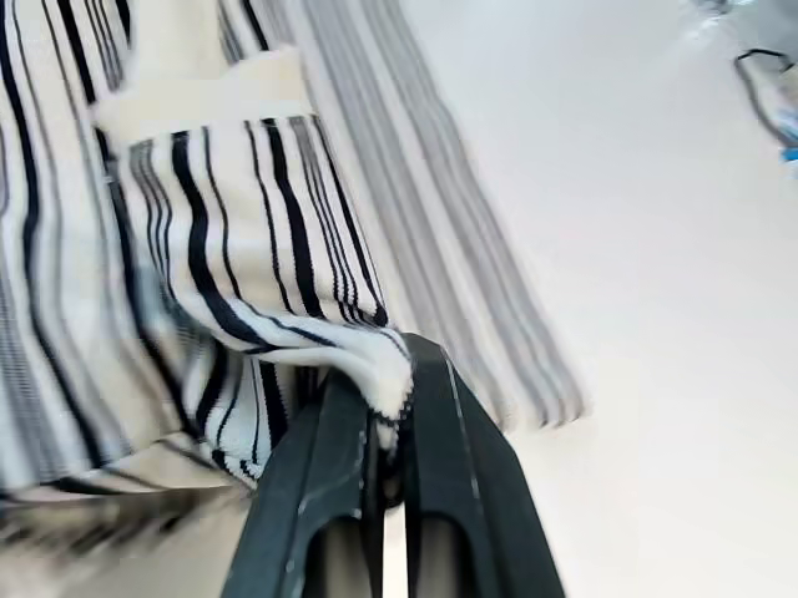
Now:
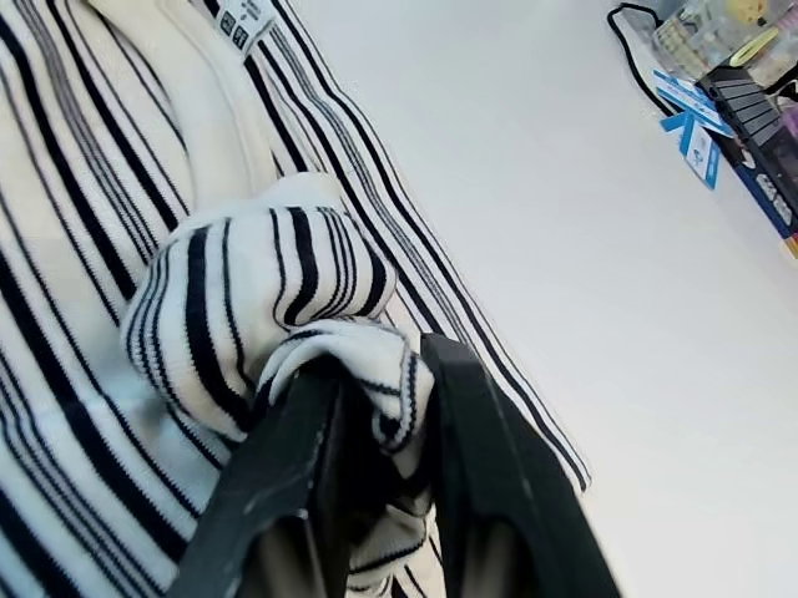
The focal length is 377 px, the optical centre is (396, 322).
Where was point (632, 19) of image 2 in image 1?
[761, 63]
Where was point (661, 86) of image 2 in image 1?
[787, 123]
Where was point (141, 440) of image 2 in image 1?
moved
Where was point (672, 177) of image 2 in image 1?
[791, 204]
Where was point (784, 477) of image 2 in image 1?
out of view
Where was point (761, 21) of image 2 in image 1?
out of view
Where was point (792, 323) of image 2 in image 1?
out of view
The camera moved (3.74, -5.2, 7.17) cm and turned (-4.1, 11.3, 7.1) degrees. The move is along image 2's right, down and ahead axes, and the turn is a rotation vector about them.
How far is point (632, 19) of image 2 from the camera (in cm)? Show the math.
Match in image 1: (761, 63)
Lens distortion: too large to triangulate
Estimated depth ≈ 45.2 cm
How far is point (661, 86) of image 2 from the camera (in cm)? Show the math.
Match in image 1: (787, 123)
Lens distortion: too large to triangulate
Estimated depth ≈ 40.8 cm
